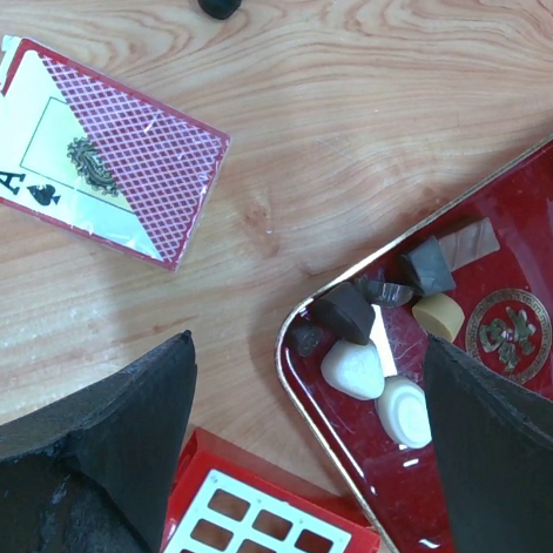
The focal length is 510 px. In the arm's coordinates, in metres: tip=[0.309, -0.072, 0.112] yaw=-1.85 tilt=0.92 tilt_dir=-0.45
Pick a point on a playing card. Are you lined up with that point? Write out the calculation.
Playing card: pixel (100, 153)
Where the gripper would land if lowered straight down: (261, 323)
Error right in the picture: about -0.072 m
Error up in the picture: about 0.072 m
Picture right, in the arm's axes = (cos(yaw), sin(yaw)) = (cos(-1.85), sin(-1.85)) = (-0.276, -0.961)
Picture up, in the arm's axes = (-sin(yaw), cos(yaw)) = (0.961, -0.276)
Move = error right * picture right + error up * picture up = -0.072 * (-0.276, -0.961) + 0.072 * (0.961, -0.276) = (0.089, 0.049) m
New position = tip + move = (0.309, -0.072) + (0.089, 0.049) = (0.398, -0.023) m
Length of the move = sqrt(0.089^2 + 0.049^2) = 0.102 m
Lined up (within 0.02 m)? 0.102 >= 0.02, so no
